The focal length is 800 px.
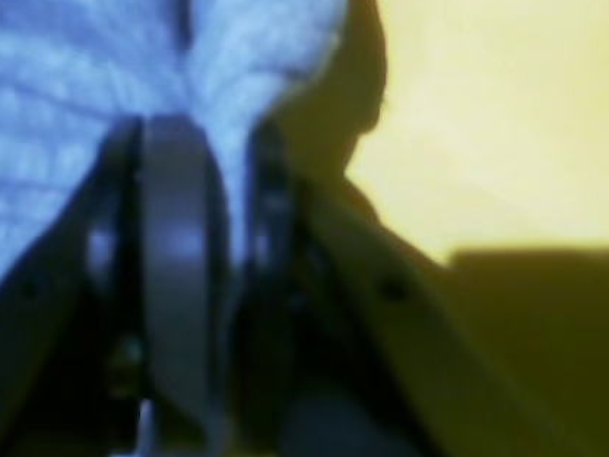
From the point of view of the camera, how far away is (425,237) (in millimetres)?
145

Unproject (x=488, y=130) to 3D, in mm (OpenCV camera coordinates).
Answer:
(31, -17, 144)

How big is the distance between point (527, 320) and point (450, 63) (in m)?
0.046

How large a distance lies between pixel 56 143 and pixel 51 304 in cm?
6.1

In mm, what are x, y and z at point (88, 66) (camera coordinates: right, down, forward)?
(-37, -27, 131)

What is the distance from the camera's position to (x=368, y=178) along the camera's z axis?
0.478ft

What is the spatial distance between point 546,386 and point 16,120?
0.102m

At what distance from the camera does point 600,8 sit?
0.465ft

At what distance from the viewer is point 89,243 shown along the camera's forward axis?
0.286 ft

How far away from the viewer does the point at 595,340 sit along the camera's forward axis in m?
0.142

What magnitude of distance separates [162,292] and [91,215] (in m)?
0.012

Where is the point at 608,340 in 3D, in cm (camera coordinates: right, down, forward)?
(5.0, 1.9, 14.2)

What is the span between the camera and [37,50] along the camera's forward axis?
0.434 feet

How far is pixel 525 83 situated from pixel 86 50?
0.075 meters

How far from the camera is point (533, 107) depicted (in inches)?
5.62

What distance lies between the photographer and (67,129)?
0.133 meters

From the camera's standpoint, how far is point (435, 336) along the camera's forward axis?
0.256ft

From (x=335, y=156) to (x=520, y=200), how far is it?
0.032m
